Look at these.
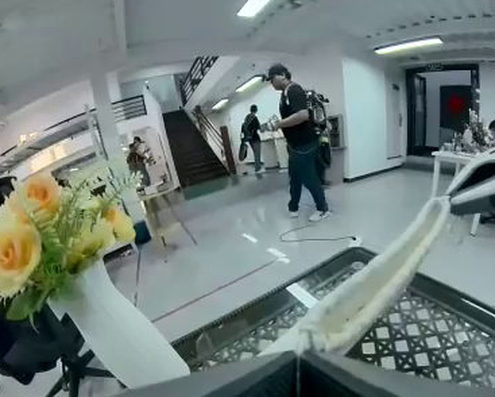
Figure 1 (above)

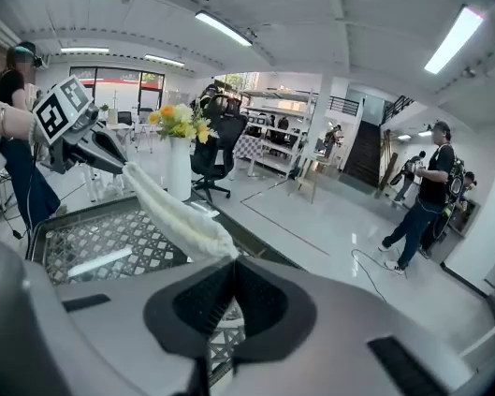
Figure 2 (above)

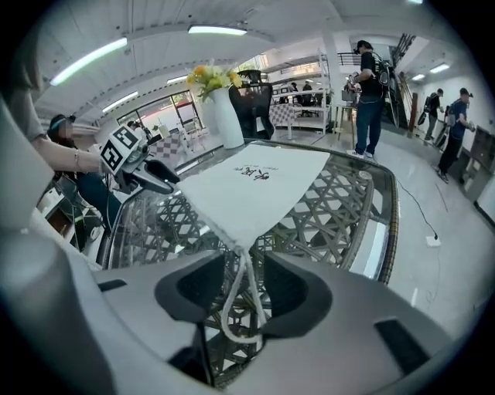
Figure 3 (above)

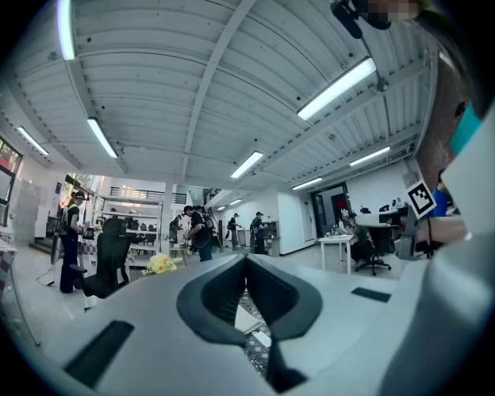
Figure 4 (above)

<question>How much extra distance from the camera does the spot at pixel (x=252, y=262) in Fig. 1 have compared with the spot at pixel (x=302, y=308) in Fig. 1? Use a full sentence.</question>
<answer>The depth gap between the spot at pixel (x=302, y=308) in Fig. 1 and the farther spot at pixel (x=252, y=262) in Fig. 1 is 4.7 feet.</answer>
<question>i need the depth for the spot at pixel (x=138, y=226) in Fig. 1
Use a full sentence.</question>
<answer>The estimated depth of the spot at pixel (x=138, y=226) in Fig. 1 from the camera is 10.0 feet.</answer>
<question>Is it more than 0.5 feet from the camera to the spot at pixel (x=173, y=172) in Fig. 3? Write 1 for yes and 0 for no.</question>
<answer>1</answer>
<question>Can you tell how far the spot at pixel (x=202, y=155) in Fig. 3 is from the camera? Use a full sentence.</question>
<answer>In camera coordinates, the spot at pixel (x=202, y=155) in Fig. 3 has a depth of 1.6 feet.</answer>
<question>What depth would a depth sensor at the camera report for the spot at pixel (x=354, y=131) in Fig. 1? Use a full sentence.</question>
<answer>The camera's distance to the spot at pixel (x=354, y=131) in Fig. 1 comes out to 11.9 feet.</answer>
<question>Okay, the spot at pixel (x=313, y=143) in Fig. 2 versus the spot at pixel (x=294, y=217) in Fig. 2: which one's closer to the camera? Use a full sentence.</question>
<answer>Of the two, the spot at pixel (x=313, y=143) in Fig. 2 and the spot at pixel (x=294, y=217) in Fig. 2, the one nearest the camera is the spot at pixel (x=294, y=217) in Fig. 2.</answer>
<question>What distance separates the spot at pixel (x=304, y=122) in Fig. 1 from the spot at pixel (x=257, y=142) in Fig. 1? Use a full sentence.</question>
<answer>Taking depth into account, the spot at pixel (x=304, y=122) in Fig. 1 and the spot at pixel (x=257, y=142) in Fig. 1 are 9.0 feet apart.</answer>
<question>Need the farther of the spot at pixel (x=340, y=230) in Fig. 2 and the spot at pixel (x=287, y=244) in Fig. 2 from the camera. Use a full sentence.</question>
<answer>Of the two, the spot at pixel (x=340, y=230) in Fig. 2 and the spot at pixel (x=287, y=244) in Fig. 2, the farther is the spot at pixel (x=340, y=230) in Fig. 2.</answer>
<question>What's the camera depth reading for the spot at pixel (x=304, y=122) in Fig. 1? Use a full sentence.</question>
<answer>The scene depth at the spot at pixel (x=304, y=122) in Fig. 1 is 6.8 feet.</answer>
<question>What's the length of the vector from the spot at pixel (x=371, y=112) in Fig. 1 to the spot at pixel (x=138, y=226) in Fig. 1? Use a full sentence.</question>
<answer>The segment joining the spot at pixel (x=371, y=112) in Fig. 1 and the spot at pixel (x=138, y=226) in Fig. 1 has a length of 15.6 feet.</answer>
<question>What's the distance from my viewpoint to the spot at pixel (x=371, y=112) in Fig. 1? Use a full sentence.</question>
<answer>The spot at pixel (x=371, y=112) in Fig. 1 appears at a camera distance of 12.3 feet.</answer>
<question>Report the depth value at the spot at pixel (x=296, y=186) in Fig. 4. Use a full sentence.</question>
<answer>The spot at pixel (x=296, y=186) in Fig. 4 lies at roughly 14.0 feet from the camera.</answer>
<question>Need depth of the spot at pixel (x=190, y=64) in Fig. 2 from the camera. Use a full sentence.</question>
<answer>The distance between the lens and the spot at pixel (x=190, y=64) in Fig. 2 is 10.4 feet.</answer>
